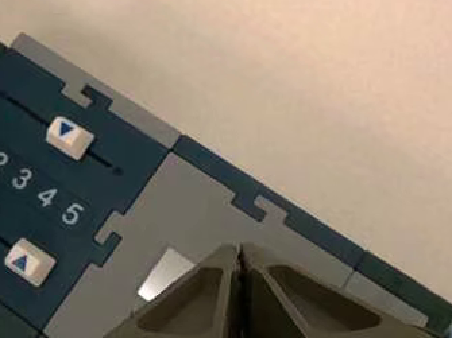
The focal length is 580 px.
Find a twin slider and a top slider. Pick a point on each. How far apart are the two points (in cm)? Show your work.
Twin slider: pixel (31, 264), depth ≈ 24.2 cm
Top slider: pixel (72, 138), depth ≈ 25.5 cm
Offset in the image plane ≈ 5.6 cm
Depth offset = 25.5 - 24.2 = 1.3 cm
Straight-line distance = √(offset in the image plane² + depth offset²) = √(5.6² + 1.3²) = 5.7 cm
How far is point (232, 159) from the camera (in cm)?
35.3
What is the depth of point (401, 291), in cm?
24.7
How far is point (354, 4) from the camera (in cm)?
37.8
